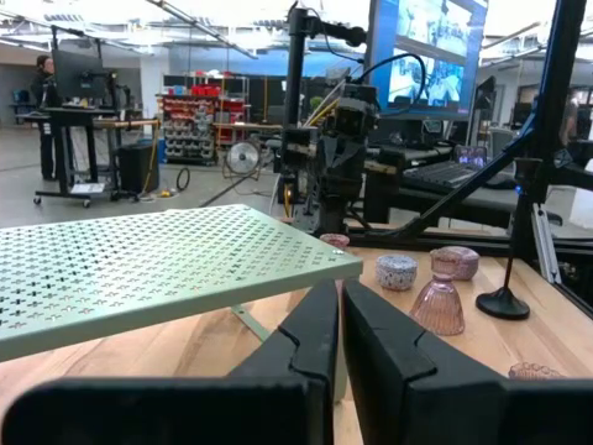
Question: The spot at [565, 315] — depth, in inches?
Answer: Somewhere near 20.5 in.

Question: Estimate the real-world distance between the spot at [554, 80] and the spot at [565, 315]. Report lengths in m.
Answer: They're about 0.380 m apart.

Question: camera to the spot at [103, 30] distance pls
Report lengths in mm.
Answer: About 4342 mm.

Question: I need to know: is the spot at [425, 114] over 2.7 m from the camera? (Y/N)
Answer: N

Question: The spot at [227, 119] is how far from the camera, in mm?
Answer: I'd say 4503 mm.

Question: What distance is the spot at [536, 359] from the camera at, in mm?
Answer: That's 428 mm.

